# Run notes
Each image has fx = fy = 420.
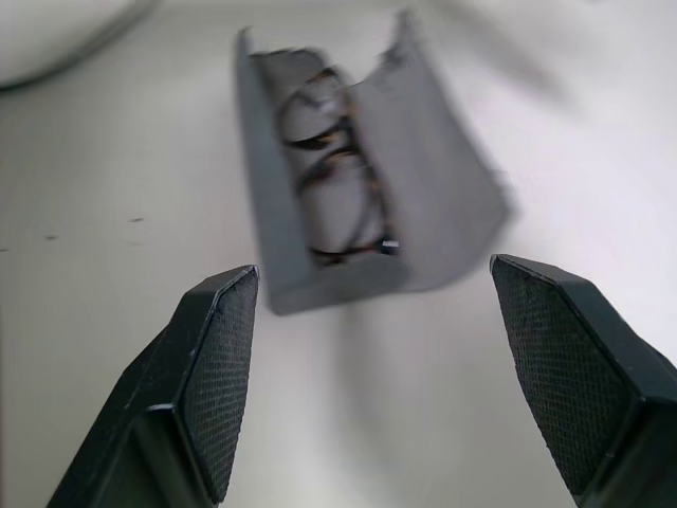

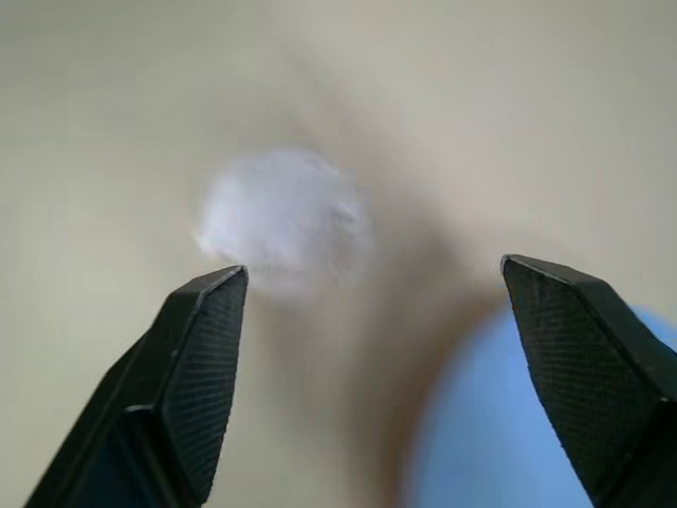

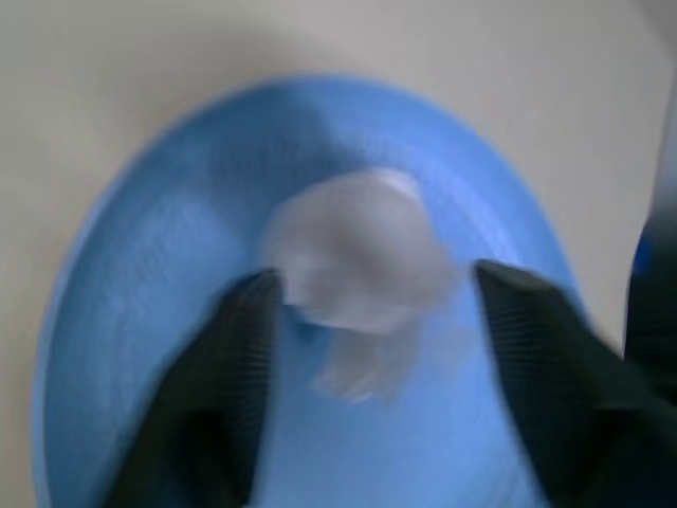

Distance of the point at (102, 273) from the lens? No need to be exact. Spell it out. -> Twelve centimetres.
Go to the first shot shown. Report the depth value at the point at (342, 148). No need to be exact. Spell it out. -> Twenty centimetres.
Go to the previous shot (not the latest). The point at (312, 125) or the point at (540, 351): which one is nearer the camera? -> The point at (540, 351).
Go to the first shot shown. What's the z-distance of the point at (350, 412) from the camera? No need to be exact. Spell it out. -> Fifteen centimetres.
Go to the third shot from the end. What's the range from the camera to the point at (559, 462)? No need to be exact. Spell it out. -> Seven centimetres.
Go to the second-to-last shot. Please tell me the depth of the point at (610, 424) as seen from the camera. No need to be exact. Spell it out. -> Six centimetres.
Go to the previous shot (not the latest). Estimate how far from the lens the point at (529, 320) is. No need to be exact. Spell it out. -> Nine centimetres.
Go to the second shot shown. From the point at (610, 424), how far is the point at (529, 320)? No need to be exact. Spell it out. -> Three centimetres.
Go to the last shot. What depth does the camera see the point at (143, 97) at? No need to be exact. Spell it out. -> Fourteen centimetres.
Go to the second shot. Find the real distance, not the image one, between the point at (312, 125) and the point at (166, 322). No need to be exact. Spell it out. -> Fourteen centimetres.
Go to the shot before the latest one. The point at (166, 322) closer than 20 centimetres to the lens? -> Yes.
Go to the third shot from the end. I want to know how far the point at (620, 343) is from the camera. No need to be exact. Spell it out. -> Six centimetres.
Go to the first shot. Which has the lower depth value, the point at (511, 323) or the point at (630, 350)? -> The point at (630, 350).
